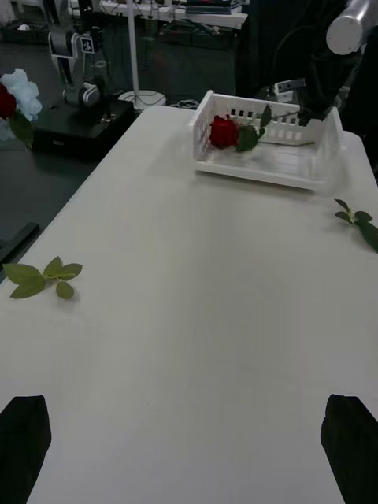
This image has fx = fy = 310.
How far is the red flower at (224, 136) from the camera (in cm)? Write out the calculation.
True span ≈ 7.6 cm
Opposite edges: (223, 147), (226, 119)
Apparent span = sqrt((226 - 223)^2 + (147 - 119)^2) = 28 px
Distance from the camera = focal length * true span / apparent span = 310 * 7.6 / 28 = 84.1 cm
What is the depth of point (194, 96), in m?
3.143
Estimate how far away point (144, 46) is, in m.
4.154
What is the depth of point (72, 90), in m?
2.168
